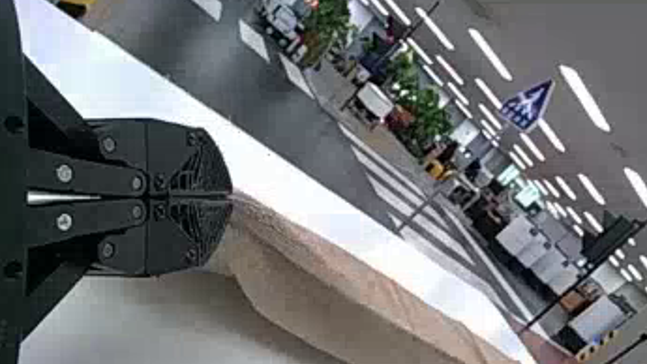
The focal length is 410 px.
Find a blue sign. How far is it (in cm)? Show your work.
Pixel: (526, 106)
Opposite edges: (513, 123), (539, 84)
Apparent size = sqrt((539 - 513)^2 + (123 - 84)^2) = 47 px
Physical size: about 42.4 cm
Depth = focal length * physical size / apparent size = 410 * 42.4 / 47 = 369.9 cm
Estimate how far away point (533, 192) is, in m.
7.599
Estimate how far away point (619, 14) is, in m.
3.274
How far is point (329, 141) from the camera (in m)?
5.229
